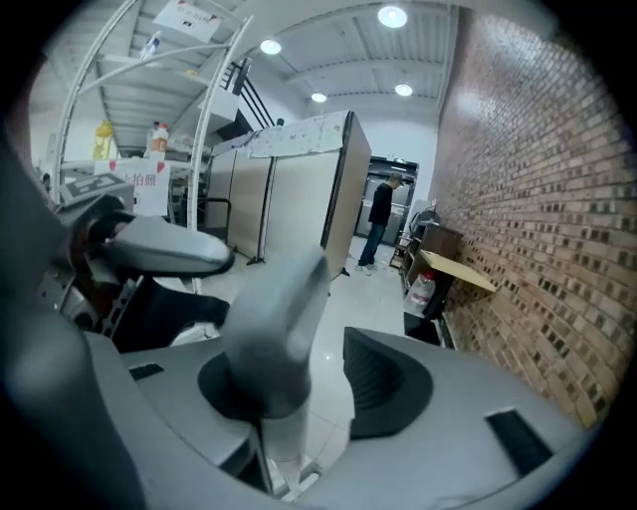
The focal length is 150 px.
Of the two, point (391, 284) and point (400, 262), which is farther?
point (400, 262)

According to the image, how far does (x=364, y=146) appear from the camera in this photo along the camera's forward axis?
1418 millimetres

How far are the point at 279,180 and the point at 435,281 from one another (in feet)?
6.760

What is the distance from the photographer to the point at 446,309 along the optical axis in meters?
1.315

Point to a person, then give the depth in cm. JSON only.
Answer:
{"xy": [380, 215], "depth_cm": 213.1}

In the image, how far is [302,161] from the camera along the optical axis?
1.322 m

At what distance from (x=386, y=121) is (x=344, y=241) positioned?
567.8cm

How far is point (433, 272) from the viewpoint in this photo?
1.451m

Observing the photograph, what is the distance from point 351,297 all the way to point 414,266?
39.04 inches

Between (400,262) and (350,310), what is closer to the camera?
(350,310)

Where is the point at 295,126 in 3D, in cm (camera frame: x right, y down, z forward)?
(-19.6, -131.6, 128.4)

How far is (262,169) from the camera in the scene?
5.365 ft

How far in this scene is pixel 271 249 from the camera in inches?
71.28

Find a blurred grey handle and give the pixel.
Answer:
[275,320]

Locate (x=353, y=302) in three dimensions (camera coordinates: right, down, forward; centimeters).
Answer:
(42.6, 53.2, 153.8)

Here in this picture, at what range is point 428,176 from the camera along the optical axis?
3951 millimetres

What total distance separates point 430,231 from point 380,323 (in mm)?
1238

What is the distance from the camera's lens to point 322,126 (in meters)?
1.116

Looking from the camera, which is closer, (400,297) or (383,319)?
(383,319)
